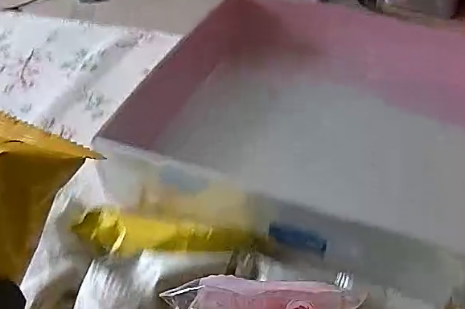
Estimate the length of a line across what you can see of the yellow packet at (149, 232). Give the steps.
Actual size ~ 9.6 cm
Endpoints: (72, 229), (255, 238)
Size in pixels = sqrt((255 - 72)**2 + (238 - 229)**2) = 183 px
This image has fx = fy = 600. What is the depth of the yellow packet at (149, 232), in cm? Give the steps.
Distance from the camera = focal length * actual size / size in pixels = 600 * 9.6 / 183 = 31.5 cm
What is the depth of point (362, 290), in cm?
30.7
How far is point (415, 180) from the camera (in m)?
0.36
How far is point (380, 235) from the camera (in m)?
0.28
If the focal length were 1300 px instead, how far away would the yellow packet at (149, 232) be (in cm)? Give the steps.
Distance from the camera = focal length * actual size / size in pixels = 1300 * 9.6 / 183 = 68.2 cm
